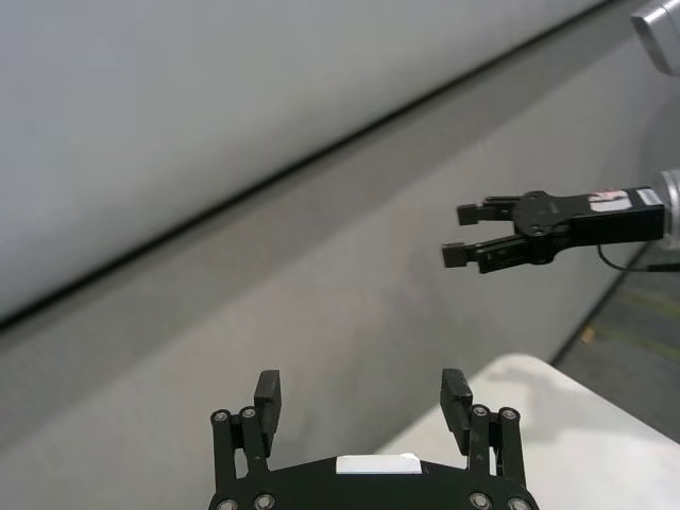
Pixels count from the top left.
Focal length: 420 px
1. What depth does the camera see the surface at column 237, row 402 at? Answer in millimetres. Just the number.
584
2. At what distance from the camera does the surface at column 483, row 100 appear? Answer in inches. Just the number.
25.4
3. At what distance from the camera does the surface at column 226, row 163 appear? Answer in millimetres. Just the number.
446
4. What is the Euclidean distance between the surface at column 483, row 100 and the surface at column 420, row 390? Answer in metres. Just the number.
0.531
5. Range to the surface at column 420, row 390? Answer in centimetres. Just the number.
80.6
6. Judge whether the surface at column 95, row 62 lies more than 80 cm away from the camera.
no
